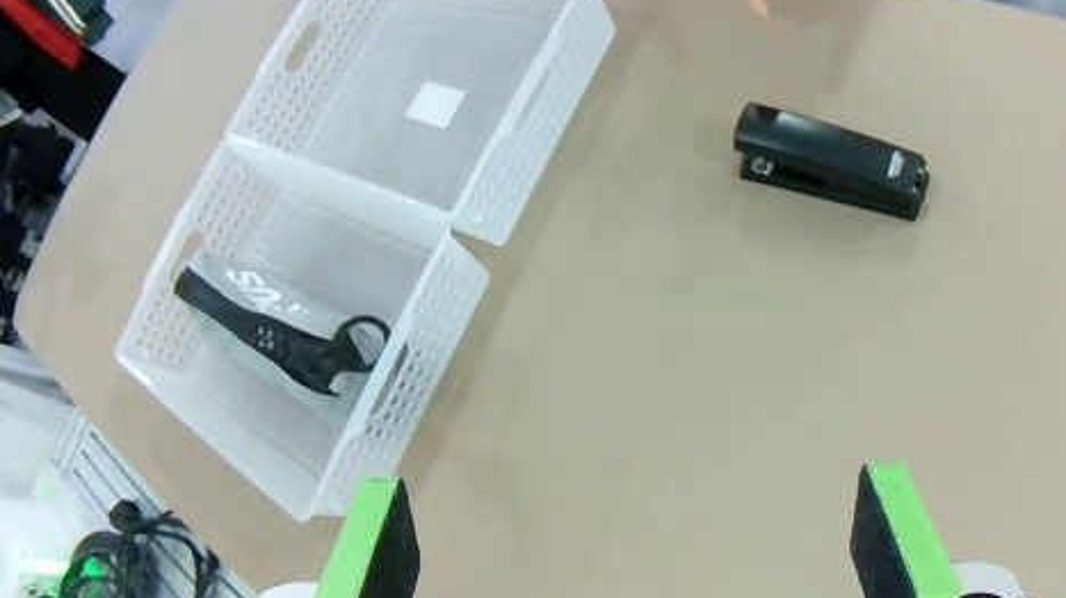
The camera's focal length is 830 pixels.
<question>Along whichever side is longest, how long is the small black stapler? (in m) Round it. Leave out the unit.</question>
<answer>0.12</answer>
